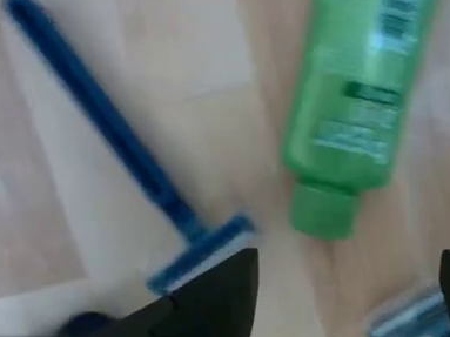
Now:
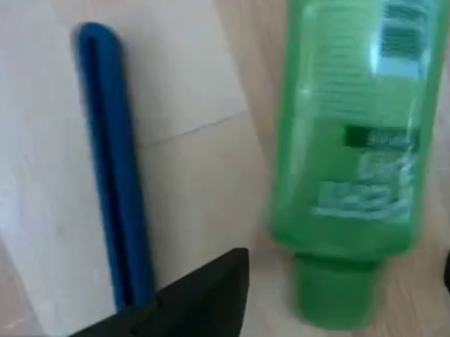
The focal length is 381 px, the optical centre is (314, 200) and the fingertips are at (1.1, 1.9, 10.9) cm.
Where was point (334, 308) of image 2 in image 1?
[324, 220]
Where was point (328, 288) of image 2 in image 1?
[319, 204]
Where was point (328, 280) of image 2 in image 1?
[320, 197]
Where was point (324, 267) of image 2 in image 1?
[316, 187]
